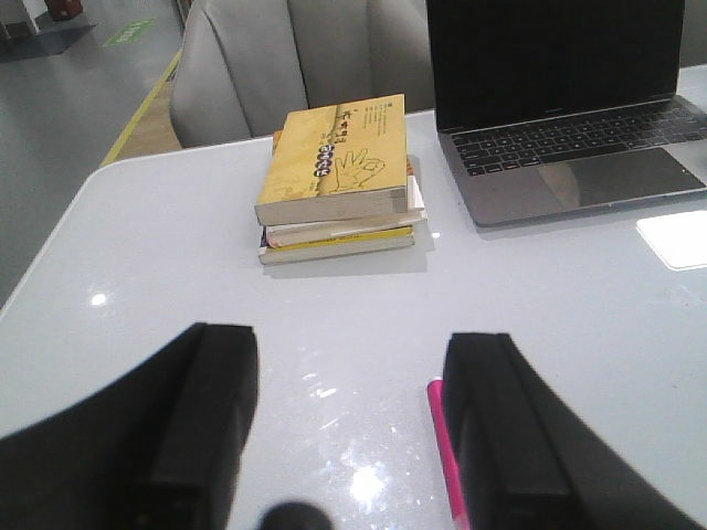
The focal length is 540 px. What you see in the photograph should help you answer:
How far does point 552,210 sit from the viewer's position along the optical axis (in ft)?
1.72

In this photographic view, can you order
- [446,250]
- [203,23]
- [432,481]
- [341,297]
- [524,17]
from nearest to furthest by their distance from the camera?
[432,481] → [341,297] → [446,250] → [524,17] → [203,23]

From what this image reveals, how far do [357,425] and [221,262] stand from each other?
24.7cm

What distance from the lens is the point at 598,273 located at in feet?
1.51

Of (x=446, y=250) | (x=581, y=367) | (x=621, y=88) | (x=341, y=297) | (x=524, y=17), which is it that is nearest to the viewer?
(x=581, y=367)

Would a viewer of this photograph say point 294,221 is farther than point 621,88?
No

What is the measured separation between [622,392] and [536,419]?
12.98 inches

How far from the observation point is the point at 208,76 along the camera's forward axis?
933 mm

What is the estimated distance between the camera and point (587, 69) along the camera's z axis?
0.67 m

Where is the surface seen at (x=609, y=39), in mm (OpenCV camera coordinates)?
(303, -239, 649)

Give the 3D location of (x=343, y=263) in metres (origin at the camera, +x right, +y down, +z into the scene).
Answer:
(-0.011, 0.022, 0.523)

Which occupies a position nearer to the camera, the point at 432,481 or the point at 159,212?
the point at 432,481

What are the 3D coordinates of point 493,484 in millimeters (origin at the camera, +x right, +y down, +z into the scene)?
(20, 34, 77)

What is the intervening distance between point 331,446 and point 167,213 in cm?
38.8

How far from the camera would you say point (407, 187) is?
1.704 ft

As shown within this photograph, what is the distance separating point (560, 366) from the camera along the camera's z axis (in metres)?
0.39

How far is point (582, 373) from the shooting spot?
38.4 centimetres

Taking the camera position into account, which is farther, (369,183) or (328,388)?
(369,183)

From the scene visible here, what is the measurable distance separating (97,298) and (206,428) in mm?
505

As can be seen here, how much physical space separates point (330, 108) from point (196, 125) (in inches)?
13.45

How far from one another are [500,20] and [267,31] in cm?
47.8

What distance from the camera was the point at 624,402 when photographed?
1.186 feet

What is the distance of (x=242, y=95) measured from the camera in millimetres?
986
